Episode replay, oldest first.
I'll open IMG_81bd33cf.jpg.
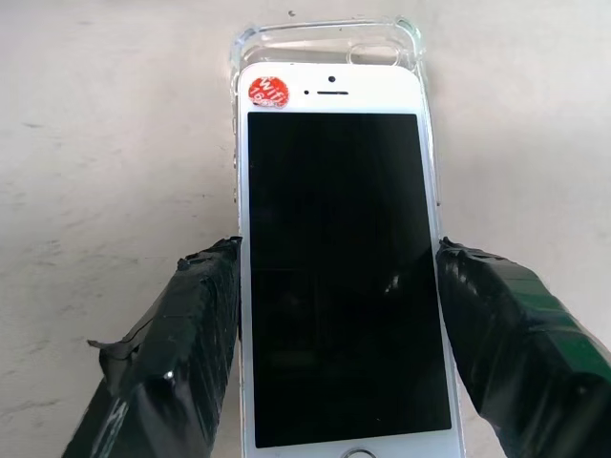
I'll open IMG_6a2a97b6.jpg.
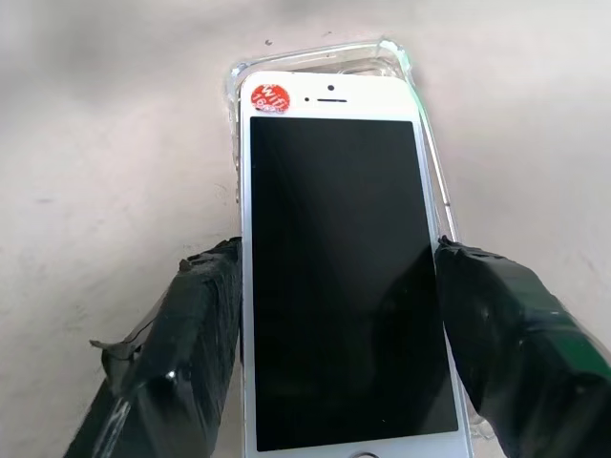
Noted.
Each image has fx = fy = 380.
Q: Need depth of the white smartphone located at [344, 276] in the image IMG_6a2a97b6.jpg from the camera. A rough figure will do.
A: 0.10 metres
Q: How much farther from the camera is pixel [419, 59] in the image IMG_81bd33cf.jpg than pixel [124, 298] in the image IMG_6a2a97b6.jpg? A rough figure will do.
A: 0.03 metres
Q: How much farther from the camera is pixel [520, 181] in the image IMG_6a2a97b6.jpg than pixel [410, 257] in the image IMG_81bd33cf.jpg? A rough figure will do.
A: 0.02 metres
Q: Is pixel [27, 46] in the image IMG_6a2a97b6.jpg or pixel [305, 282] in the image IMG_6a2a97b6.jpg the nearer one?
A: Pixel [305, 282] in the image IMG_6a2a97b6.jpg
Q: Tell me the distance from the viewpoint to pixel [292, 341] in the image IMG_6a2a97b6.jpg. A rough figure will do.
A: 0.09 metres
